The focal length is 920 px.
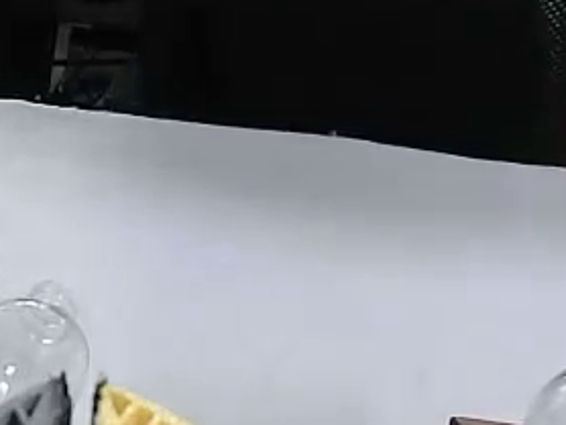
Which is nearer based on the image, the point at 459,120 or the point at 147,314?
the point at 147,314

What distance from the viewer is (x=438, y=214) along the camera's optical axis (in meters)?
0.44

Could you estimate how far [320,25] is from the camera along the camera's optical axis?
574 millimetres

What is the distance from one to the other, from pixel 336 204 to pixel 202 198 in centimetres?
6.3

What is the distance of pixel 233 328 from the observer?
1.160 ft

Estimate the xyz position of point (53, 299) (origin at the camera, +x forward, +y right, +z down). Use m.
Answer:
(0.350, -0.089, 0.034)

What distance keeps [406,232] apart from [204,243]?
0.09m

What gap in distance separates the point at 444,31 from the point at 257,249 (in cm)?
23.6

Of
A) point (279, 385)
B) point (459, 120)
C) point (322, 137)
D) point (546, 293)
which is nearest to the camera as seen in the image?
point (279, 385)

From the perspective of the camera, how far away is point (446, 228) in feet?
1.42

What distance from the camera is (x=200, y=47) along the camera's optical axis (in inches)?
23.76

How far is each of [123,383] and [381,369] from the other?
0.10 metres

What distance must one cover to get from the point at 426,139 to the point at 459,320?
0.866 feet

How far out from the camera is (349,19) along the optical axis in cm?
56.9

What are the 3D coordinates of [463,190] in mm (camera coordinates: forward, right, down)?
(461, 86, -11)

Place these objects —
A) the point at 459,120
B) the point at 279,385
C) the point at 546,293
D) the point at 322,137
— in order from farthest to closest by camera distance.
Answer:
the point at 459,120
the point at 322,137
the point at 546,293
the point at 279,385

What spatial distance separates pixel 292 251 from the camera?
40.1 centimetres

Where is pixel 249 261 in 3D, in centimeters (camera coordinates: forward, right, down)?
(39.1, -1.4, 2.1)

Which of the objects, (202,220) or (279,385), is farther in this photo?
(202,220)

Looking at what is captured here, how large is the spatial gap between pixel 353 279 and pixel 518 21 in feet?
0.80

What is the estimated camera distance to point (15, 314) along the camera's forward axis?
13.37 inches

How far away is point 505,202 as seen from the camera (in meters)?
0.46

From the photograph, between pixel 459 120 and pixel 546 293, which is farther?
pixel 459 120
